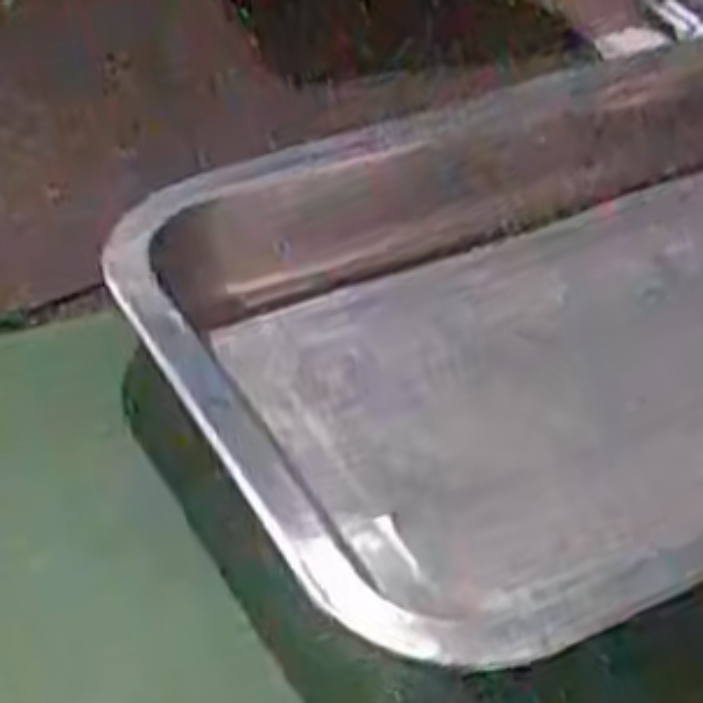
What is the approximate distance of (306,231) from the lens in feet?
1.503

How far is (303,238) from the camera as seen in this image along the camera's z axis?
0.458m

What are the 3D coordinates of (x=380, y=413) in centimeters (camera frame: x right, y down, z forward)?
(0.8, 1.7, 43.0)

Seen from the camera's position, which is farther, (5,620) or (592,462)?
(5,620)

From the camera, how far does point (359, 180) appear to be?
0.465 meters

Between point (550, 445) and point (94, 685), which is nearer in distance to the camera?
point (550, 445)

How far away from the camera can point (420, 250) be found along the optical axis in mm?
475

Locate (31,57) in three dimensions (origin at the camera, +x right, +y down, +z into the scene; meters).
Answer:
(-0.143, -0.132, 0.714)

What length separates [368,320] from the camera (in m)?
0.459

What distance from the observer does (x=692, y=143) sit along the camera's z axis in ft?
1.647

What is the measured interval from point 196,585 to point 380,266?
11.0 cm

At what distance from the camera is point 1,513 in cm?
45.4

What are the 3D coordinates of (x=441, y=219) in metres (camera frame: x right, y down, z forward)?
(0.028, -0.040, 0.478)

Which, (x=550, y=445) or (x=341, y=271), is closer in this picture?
(x=550, y=445)

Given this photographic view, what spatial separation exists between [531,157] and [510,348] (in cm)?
7.6

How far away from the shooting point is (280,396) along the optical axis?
43.5 cm

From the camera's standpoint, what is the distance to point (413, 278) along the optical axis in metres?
0.471

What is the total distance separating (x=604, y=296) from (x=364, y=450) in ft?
0.305

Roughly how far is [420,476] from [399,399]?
28 mm

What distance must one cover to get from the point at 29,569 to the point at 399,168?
0.161m

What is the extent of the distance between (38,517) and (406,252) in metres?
0.133
